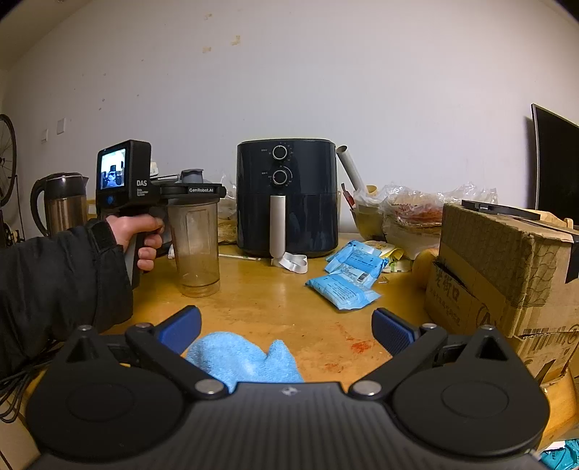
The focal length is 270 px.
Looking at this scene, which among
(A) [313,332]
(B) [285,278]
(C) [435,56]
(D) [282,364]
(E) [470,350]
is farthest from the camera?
(C) [435,56]

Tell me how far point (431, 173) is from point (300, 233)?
691 mm

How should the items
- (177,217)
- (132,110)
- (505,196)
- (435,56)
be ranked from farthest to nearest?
(132,110), (505,196), (435,56), (177,217)

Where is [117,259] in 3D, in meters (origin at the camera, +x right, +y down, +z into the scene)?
(-0.189, 0.017, 0.260)

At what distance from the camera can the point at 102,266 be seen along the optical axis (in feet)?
0.792

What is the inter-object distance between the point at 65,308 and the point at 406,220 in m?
0.549

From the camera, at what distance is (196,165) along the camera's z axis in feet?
3.493

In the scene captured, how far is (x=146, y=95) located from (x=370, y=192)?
1094 millimetres

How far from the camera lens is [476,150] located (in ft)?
2.903

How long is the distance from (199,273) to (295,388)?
40.0 centimetres

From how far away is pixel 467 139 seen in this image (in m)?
0.881

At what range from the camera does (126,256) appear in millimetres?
296

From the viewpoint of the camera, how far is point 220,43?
3.003 ft

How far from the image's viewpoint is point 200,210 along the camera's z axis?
1.308ft

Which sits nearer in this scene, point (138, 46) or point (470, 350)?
point (470, 350)

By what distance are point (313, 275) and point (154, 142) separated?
3.262 ft

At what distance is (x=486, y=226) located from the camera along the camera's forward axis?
0.696ft

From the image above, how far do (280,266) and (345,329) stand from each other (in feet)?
0.880

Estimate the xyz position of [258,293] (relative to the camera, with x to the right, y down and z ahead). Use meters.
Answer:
(-0.047, 0.085, 0.457)

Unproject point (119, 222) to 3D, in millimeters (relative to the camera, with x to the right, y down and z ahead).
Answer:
(-196, -26, 272)

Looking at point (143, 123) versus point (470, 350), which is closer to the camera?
point (470, 350)

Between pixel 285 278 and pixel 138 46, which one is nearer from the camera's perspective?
pixel 285 278

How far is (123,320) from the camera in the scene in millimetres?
287
